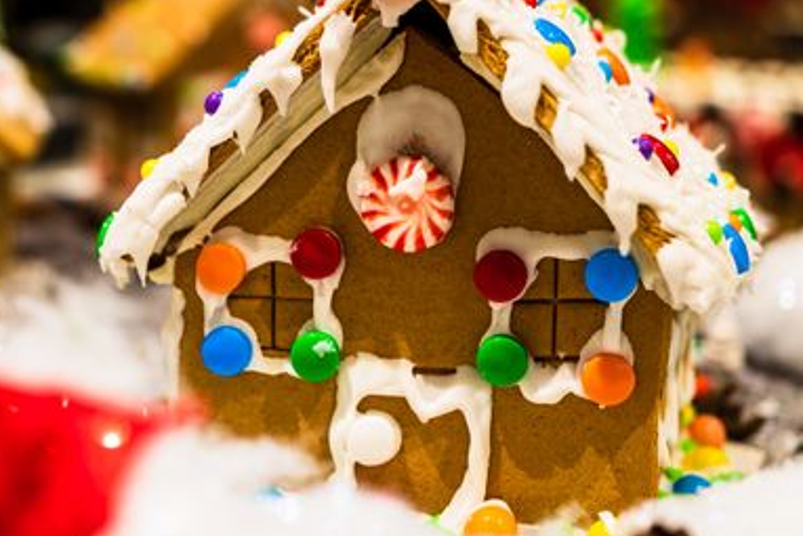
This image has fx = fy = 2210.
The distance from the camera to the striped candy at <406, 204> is 23.2 inches.
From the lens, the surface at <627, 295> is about 23.0 inches away.
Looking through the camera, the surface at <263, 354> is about 24.5 inches away.
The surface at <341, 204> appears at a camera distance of 23.9 inches.
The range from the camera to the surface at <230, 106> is 23.0 inches.
